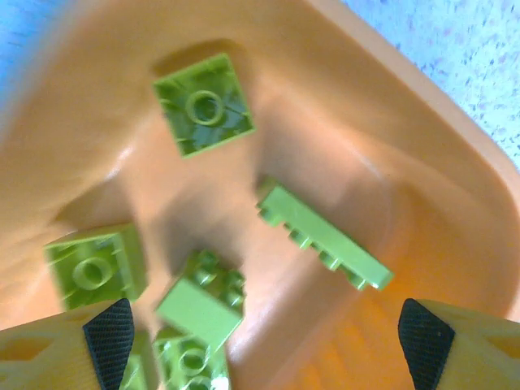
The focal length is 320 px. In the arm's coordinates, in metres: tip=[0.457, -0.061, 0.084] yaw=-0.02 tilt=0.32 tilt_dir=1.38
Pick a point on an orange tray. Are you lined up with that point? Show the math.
Orange tray: at (439, 138)
Where the gripper would land: (257, 248)
Offset right in the image ≈ 0.055 m
Offset up in the image ≈ 0.051 m
Image right, in the arm's axes = (cos(yaw), sin(yaw)) = (cos(-0.02), sin(-0.02)) = (1.000, -0.020)
Image up, in the arm's axes = (-sin(yaw), cos(yaw)) = (0.020, 1.000)
Move = offset right × image right + offset up × image up = 0.055 × (1.000, -0.020) + 0.051 × (0.020, 1.000) = (0.056, 0.050) m
Target = tip + move = (0.457, -0.061) + (0.056, 0.050) = (0.513, -0.011) m
Distance to move = √(0.056² + 0.050²) = 0.075 m
Lined up (within 0.02 m)? 0.075 ≥ 0.02, so no
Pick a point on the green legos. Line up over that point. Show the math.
Green legos: at (203, 106)
Where the gripper would land: (257, 248)
Offset right in the image ≈ -0.021 m
Offset up in the image ≈ 0.066 m
Image right, in the arm's axes = (cos(yaw), sin(yaw)) = (cos(-0.02), sin(-0.02)) = (1.000, -0.020)
Image up, in the arm's axes = (-sin(yaw), cos(yaw)) = (0.020, 1.000)
Move = offset right × image right + offset up × image up = -0.021 × (1.000, -0.020) + 0.066 × (0.020, 1.000) = (-0.020, 0.066) m
Target = tip + move = (0.457, -0.061) + (-0.020, 0.066) = (0.437, 0.005) m
Distance to move = √((-0.020)² + 0.066²) = 0.069 m
Already lined up (within 0.02 m)? 0.069 ≥ 0.02, so no
